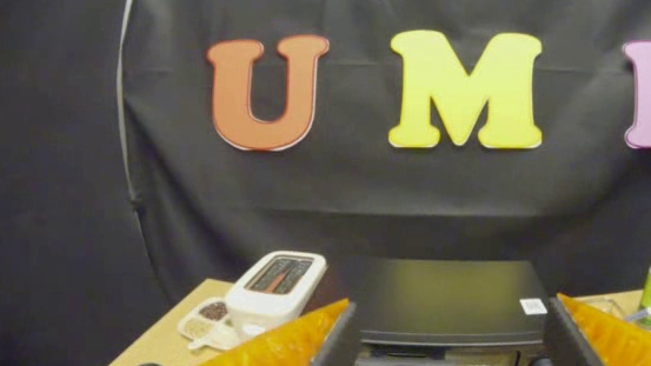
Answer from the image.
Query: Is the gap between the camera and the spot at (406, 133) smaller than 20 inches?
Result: No.
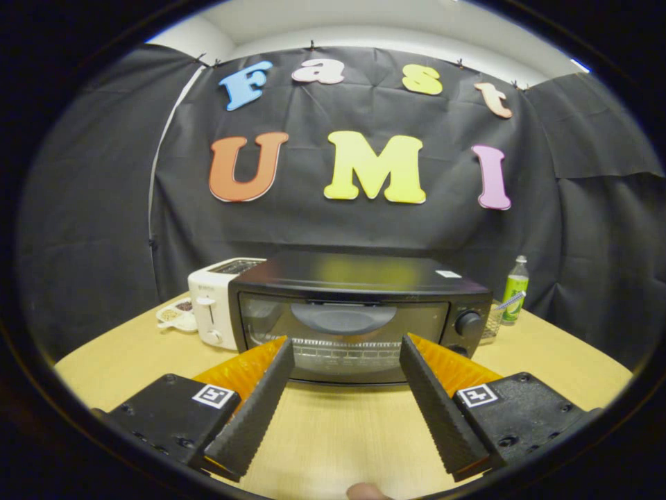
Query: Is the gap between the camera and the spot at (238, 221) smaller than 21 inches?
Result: No.
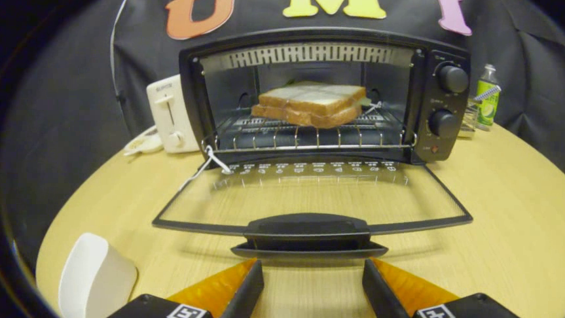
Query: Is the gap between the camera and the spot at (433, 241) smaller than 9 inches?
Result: Yes.
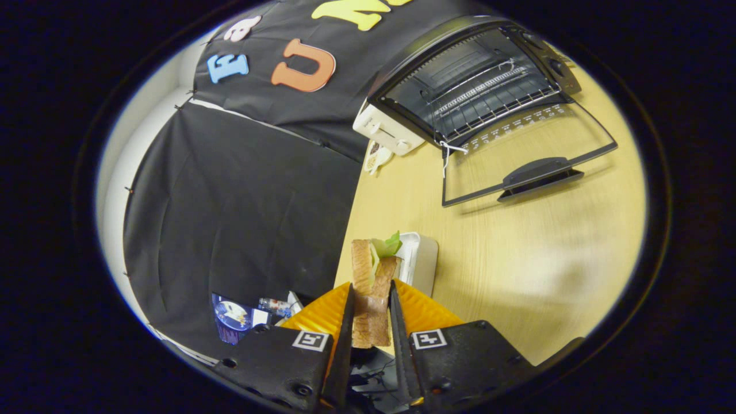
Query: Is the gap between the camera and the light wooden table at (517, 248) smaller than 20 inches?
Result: Yes.
